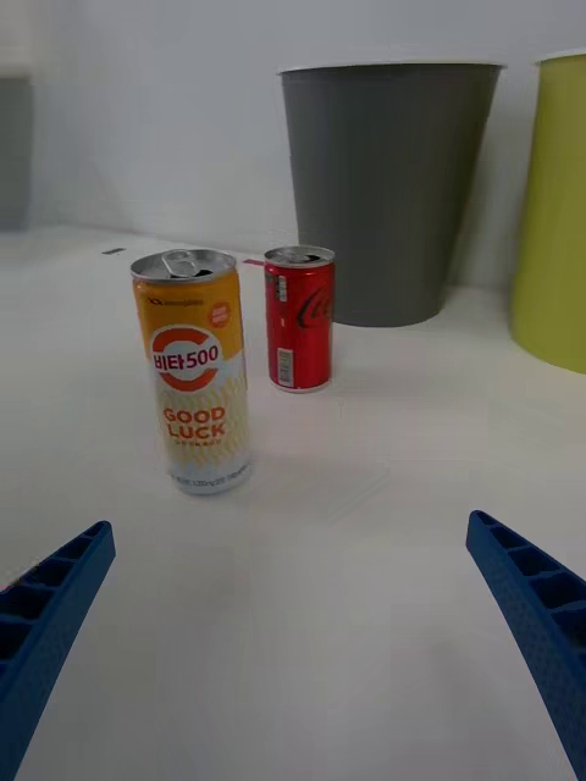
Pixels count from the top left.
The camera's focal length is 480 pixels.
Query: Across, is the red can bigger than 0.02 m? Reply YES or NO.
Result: YES.
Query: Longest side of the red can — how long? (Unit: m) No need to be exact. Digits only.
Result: 0.11
